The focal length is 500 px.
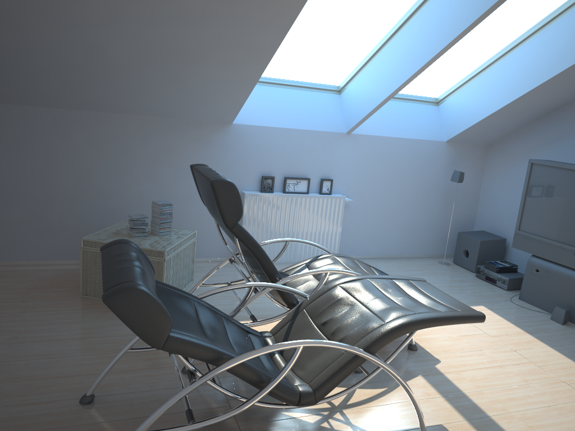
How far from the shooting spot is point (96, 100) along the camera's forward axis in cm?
447

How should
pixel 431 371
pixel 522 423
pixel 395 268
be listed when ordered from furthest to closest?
pixel 395 268 → pixel 431 371 → pixel 522 423

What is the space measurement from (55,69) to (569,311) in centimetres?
497

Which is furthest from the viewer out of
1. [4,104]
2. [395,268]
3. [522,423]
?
[395,268]

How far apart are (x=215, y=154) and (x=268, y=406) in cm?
327

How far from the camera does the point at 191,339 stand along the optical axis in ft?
7.08

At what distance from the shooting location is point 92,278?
13.6ft

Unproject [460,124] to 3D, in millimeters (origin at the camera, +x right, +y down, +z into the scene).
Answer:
(2055, -1083, 5908)

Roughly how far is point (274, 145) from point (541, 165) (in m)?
2.74

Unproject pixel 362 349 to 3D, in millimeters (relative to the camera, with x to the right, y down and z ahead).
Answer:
(373, 667, 2479)

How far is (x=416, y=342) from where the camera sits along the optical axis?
13.0 ft

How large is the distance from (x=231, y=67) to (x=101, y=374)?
256cm

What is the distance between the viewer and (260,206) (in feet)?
17.6

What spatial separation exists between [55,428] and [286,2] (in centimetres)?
292

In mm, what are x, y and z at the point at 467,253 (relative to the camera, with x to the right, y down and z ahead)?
(2307, 493, 6383)

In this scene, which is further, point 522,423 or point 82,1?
point 82,1

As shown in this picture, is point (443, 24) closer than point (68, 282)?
Yes

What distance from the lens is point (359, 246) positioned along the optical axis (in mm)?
6062

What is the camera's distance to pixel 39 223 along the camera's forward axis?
15.5 ft

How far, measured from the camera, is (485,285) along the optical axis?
556 centimetres

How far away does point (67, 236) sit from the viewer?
485cm

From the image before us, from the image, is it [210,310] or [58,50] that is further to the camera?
[58,50]

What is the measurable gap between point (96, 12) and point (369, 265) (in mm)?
2843
